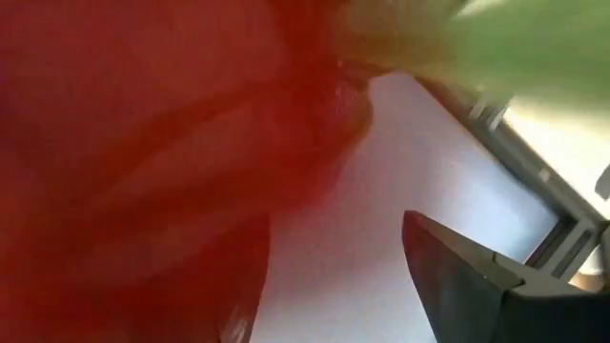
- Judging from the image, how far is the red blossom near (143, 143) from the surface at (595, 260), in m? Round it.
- Taking depth into account, the red blossom near (143, 143) and the surface at (595, 260) are 0.34 metres apart.
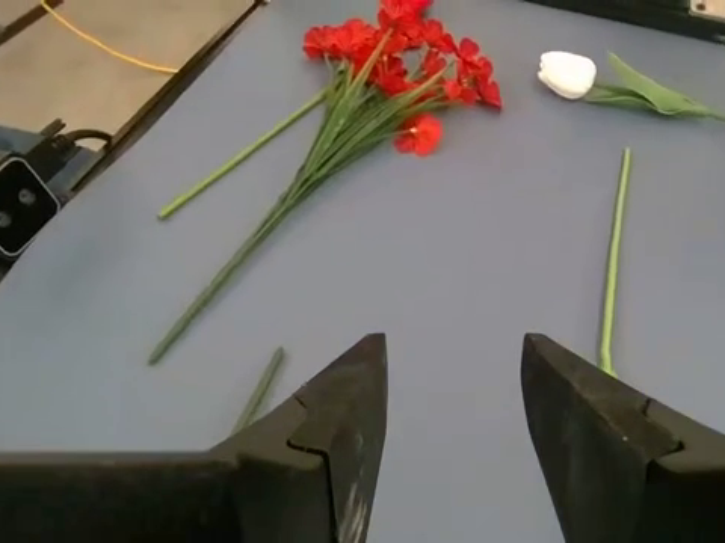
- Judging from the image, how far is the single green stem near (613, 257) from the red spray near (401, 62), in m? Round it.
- Taking depth into account, the single green stem near (613, 257) and the red spray near (401, 62) are 0.22 metres apart.
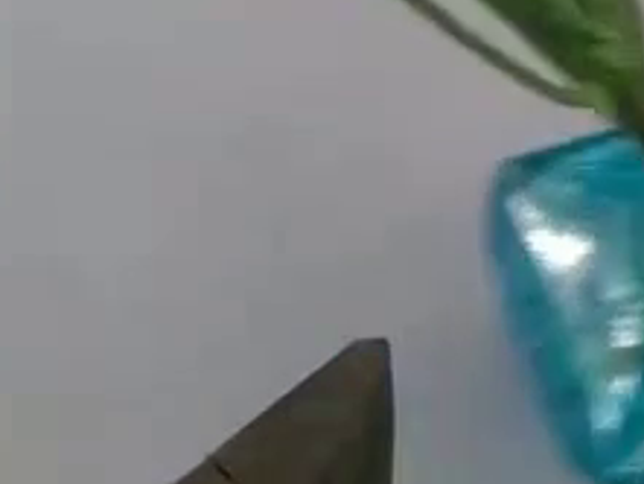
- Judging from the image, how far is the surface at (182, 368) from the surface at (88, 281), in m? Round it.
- Taking depth into account, the surface at (182, 368) and the surface at (88, 281) are 0.03 metres apart.
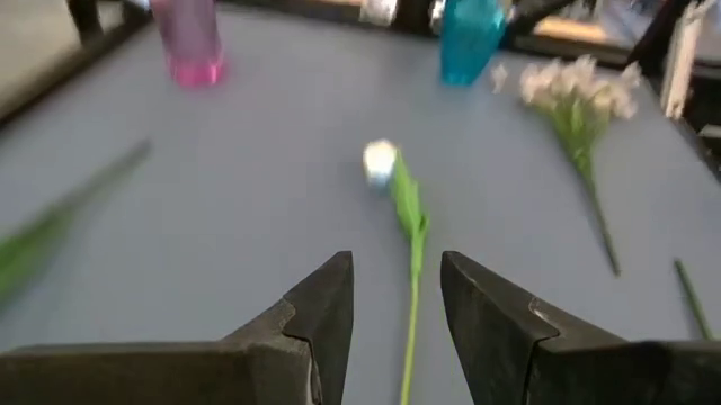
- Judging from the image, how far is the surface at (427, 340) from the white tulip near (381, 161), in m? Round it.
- Taking depth into account, the surface at (427, 340) and the white tulip near (381, 161) are 0.15 metres apart.
